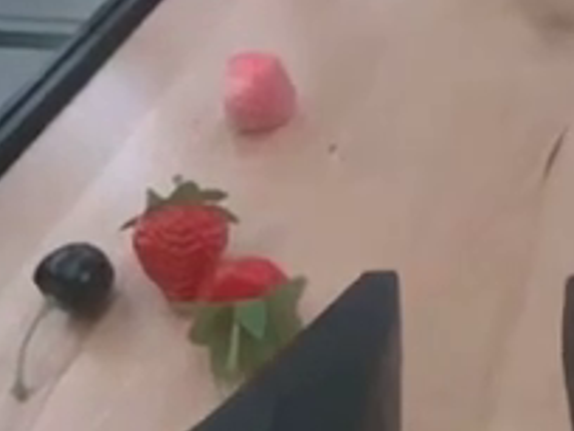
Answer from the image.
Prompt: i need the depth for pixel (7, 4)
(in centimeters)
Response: 273.0 cm.

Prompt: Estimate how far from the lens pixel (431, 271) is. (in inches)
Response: 12.2 in.

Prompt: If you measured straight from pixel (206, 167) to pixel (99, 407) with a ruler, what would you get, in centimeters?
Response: 11.8 cm.

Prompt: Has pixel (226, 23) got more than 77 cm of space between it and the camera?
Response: No.

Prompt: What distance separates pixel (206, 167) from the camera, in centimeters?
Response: 38.4 cm.

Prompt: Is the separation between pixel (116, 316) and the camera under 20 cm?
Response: No.

